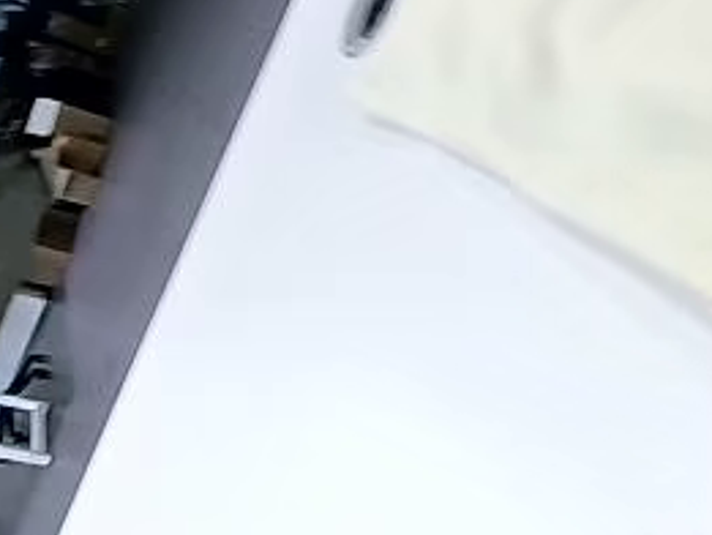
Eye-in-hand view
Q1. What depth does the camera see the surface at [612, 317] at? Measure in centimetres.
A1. roughly 22.1cm

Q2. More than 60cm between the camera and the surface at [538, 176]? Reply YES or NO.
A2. NO

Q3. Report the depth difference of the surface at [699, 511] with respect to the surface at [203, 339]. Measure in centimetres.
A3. roughly -36.9cm

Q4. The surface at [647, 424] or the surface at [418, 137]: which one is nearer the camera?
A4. the surface at [647, 424]

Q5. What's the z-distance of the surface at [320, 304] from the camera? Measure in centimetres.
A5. roughly 40.8cm

